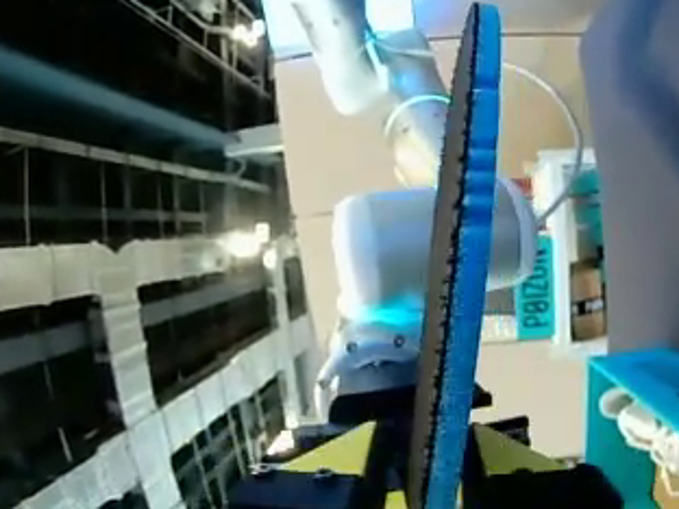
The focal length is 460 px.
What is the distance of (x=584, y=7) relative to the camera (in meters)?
1.81

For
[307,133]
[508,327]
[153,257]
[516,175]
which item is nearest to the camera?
[508,327]

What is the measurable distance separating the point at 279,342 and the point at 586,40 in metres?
6.99

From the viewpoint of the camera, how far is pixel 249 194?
23.852ft

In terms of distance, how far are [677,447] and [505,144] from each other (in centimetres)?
185.3

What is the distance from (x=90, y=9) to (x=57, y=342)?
350.0 centimetres

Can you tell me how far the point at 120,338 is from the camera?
4661 mm

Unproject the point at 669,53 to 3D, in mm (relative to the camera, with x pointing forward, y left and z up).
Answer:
(476, -447, 289)

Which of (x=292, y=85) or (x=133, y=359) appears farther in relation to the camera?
(x=133, y=359)

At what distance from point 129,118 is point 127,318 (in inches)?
88.83

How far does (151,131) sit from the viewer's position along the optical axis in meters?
5.29

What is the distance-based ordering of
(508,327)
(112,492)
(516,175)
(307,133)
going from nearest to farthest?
(508,327), (516,175), (307,133), (112,492)

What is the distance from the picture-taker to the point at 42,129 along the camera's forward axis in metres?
3.98

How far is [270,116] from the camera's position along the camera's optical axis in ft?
24.72

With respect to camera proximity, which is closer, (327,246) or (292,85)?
(292,85)

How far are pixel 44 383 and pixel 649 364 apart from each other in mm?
4978

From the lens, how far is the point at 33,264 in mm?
3726

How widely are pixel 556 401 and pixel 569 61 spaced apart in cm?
187.1

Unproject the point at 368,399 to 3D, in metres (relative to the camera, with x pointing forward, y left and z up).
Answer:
(0.230, -0.014, -0.075)

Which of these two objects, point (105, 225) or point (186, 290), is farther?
point (186, 290)

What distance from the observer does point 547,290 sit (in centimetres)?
163.2

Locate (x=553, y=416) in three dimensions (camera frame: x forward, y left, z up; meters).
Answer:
(2.361, -1.219, -0.965)

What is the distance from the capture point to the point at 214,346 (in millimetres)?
6398
